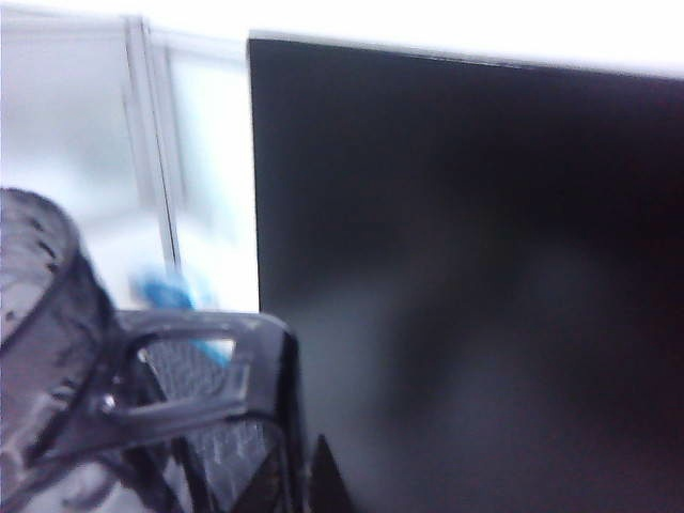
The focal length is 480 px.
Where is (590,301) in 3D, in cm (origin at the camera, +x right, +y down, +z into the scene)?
(8.1, 1.6, 16.3)

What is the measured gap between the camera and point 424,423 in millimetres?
245

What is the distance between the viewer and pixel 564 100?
15.1 cm

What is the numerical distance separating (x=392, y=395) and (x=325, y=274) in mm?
74

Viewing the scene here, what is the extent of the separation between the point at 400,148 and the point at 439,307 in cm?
7.1

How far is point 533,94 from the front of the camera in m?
0.16

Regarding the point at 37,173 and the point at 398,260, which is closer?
the point at 398,260

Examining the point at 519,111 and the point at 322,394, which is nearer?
the point at 519,111

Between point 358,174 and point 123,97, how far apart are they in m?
0.62

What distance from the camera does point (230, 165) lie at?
2.218 ft

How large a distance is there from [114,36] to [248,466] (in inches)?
23.16

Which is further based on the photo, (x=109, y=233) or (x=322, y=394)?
(x=109, y=233)

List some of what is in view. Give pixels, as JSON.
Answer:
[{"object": "black cup", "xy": [43, 321]}]

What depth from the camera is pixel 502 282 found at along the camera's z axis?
0.19 metres

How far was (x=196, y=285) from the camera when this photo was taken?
0.83 metres

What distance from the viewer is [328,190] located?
0.797ft

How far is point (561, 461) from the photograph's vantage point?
7.50 inches

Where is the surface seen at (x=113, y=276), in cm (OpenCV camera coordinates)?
(-38.1, 3.5, 79.4)
